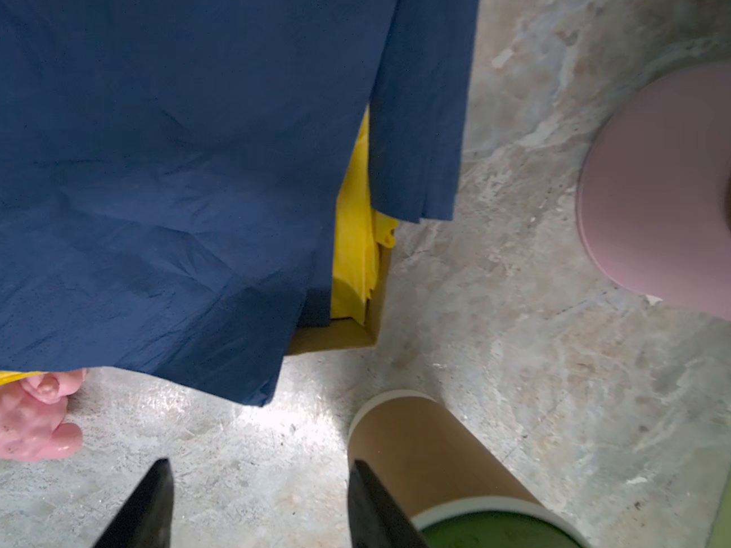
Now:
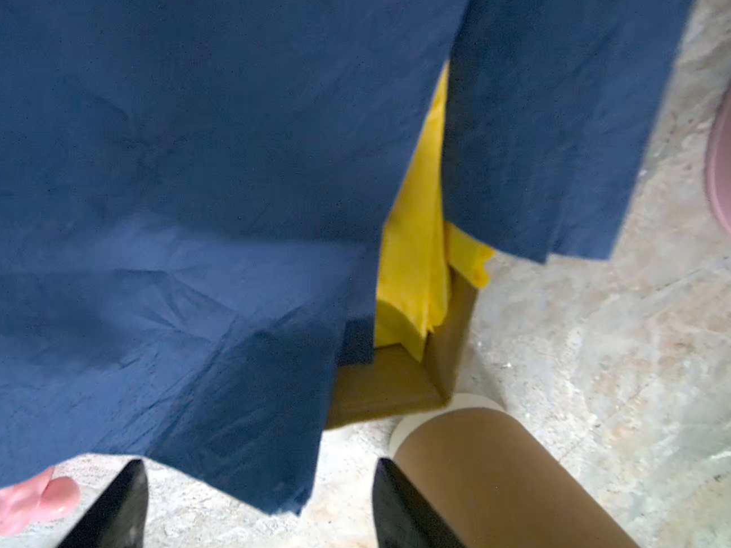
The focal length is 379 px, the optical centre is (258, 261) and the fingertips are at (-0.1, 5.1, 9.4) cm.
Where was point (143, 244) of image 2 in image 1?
[177, 210]
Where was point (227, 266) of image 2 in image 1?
[230, 234]
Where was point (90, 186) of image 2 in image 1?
[153, 164]
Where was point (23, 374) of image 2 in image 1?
[84, 283]
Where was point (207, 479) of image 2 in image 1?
[199, 386]
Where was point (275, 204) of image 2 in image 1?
[266, 191]
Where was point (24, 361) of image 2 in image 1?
[87, 274]
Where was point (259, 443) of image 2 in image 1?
[239, 358]
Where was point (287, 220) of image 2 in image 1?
[272, 204]
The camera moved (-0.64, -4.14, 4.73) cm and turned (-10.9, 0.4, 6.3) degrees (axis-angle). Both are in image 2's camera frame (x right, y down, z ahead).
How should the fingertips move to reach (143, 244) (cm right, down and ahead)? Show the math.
In image 1: (177, 210)
Lens distortion: small
Corrected for the turn = (177, 210) rotated by (10.9, -0.4, -6.3) degrees = (161, 144)
Disparity in y = 144 - 244 = -100 px
Pixels from centre = 144 - 261 = -117 px
Depth = (focal length * move down - pixels from centre * move ahead) / disparity = (379 * (-4.14) - (-117) * 4.73) / (-100) = (-1569.06 - (-553.41)) / (-100) = -1015.65 / (-100) = 10.2 cm
Right of the camera = (x - centre x) * depth / focal length = (143 - 258) * 10.2 / 379 = -3.1 cm
Down from the camera = (y - centre y) * depth / focal length = (244 - 261) * 10.2 / 379 = -0.5 cm
From the fingertips = (right, down, depth) - fingertips = (-3.1, -0.5, 10.2) - (-0.1, 5.1, 9.4) = (-3.0, -5.6, 0.8) cm
Would closing now pinch that exact spot? no
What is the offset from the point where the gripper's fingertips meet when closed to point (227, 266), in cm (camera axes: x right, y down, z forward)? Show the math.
In image 1: (230, 234)
Lens distortion: small
Corrected for the turn = (230, 234) rotated by (10.9, -0.4, -6.3) degrees = (219, 163)
Disparity in y = 163 - 266 = -103 px
Pixels from centre = 163 - 261 = -98 px
Depth = (focal length * move down - pixels from centre * move ahead) / disparity = (379 * (-4.14) - (-98) * 4.73) / (-103) = (-1569.06 - (-463.54)) / (-103) = -1105.52 / (-103) = 10.7 cm
Right of the camera = (x - centre x) * depth / focal length = (227 - 258) * 10.7 / 379 = -0.9 cm
Down from the camera = (y - centre y) * depth / focal length = (266 - 261) * 10.7 / 379 = 0.1 cm
From the fingertips = (right, down, depth) - fingertips = (-0.9, 0.1, 10.7) - (-0.1, 5.1, 9.4) = (-0.8, -5.0, 1.3) cm
Would closing now pinch that exact spot? no
